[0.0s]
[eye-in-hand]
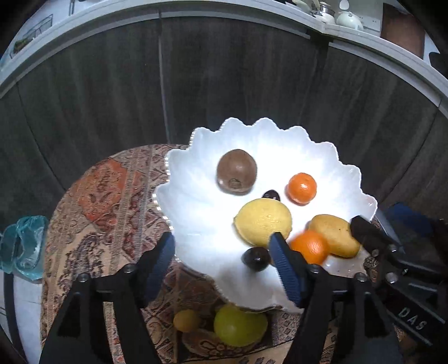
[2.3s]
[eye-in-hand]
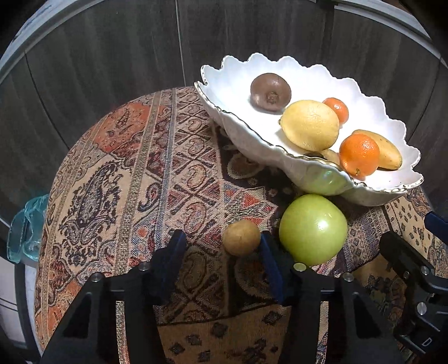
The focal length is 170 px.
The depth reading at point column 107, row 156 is 174 millimetres.
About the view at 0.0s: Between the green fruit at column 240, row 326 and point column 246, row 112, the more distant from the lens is point column 246, row 112.
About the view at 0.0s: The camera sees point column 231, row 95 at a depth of 398 millimetres.
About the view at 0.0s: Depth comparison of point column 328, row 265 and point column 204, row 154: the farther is point column 204, row 154.
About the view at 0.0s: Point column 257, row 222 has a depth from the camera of 164 millimetres.
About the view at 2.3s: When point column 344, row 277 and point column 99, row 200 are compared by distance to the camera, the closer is point column 344, row 277.
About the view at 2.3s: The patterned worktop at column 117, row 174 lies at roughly 158 millimetres from the camera.
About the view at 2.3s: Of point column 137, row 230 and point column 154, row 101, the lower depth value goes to point column 137, row 230.
